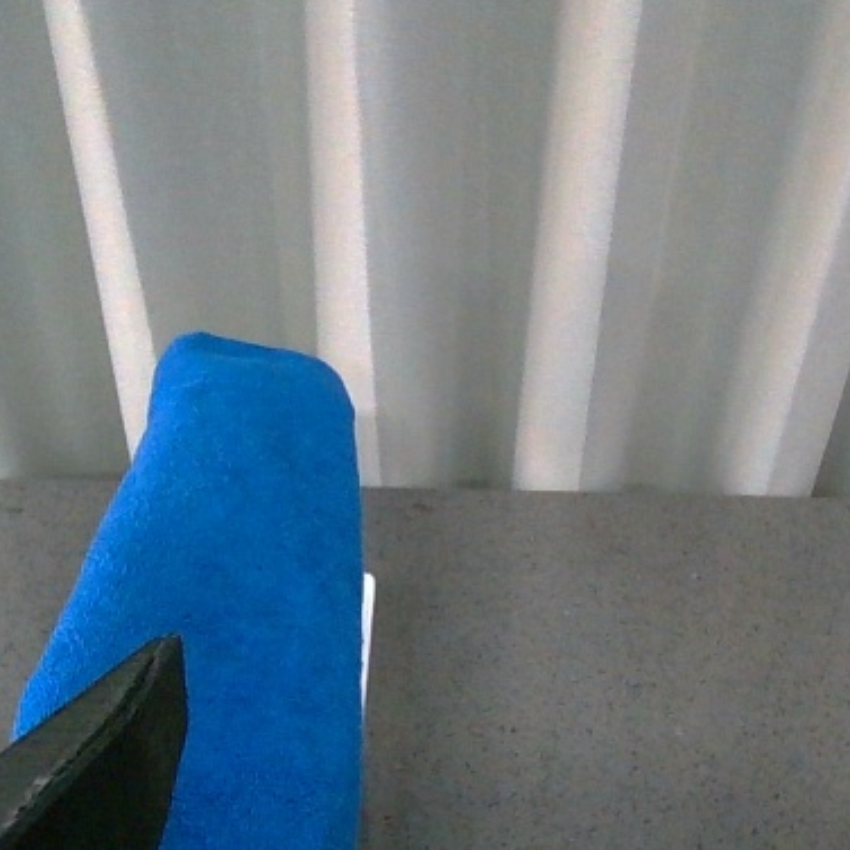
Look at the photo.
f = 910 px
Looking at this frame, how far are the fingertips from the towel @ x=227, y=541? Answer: Approx. 25.2 cm
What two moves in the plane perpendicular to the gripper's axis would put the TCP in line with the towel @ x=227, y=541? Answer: 9.5 cm to the left / 11.6 cm down
